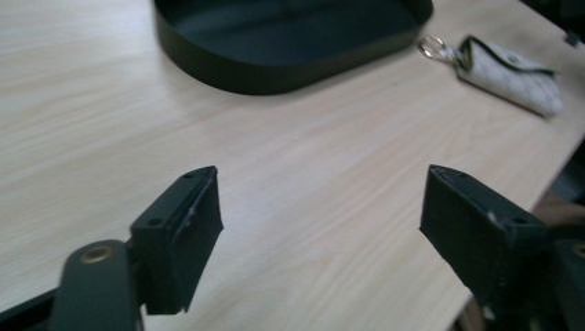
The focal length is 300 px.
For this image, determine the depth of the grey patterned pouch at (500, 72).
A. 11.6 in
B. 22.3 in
A
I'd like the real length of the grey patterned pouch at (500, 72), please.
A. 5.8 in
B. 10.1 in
A
